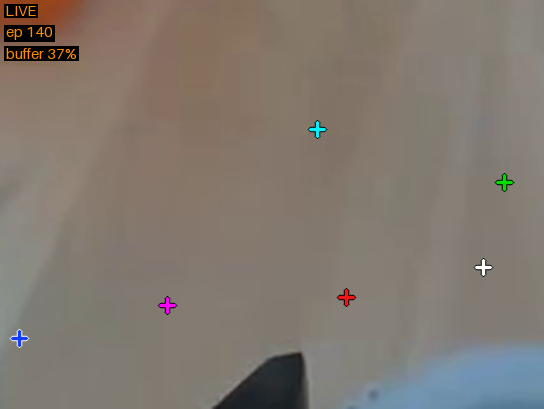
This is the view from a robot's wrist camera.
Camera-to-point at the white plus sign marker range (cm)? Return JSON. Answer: {"value_cm": 14.9}
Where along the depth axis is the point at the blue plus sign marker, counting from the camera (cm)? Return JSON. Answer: {"value_cm": 15.1}
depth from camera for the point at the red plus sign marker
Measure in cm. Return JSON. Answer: {"value_cm": 14.9}
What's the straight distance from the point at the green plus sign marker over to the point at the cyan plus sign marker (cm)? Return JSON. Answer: {"value_cm": 3.8}
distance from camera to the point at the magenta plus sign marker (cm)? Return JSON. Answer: {"value_cm": 15.1}
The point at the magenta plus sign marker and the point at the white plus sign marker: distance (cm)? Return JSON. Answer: {"value_cm": 5.8}
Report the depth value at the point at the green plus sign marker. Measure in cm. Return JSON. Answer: {"value_cm": 15.6}
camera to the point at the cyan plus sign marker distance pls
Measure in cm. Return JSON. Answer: {"value_cm": 16.6}
